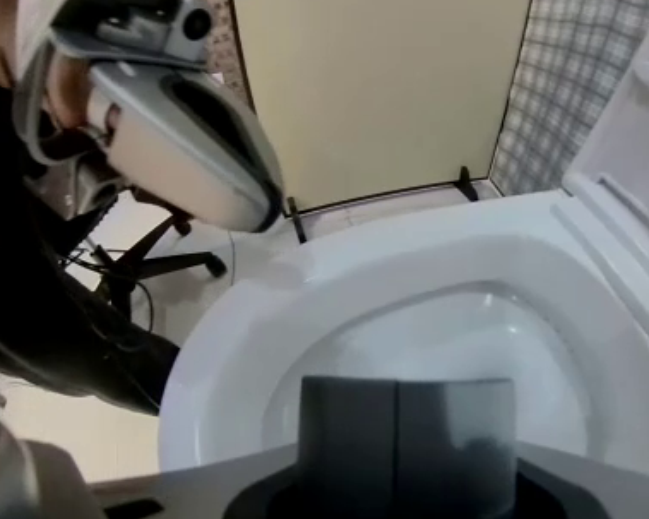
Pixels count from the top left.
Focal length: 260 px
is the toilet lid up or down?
it's up
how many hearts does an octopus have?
an octopus has three hearts.
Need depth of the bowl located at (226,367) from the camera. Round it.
19 cm
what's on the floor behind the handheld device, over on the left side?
a black wheeled base, like the bottom of an office chair, is on the floor there.
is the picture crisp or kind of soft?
it's a bit soft and lacks fine detail, though the scene is bright enough to make out.
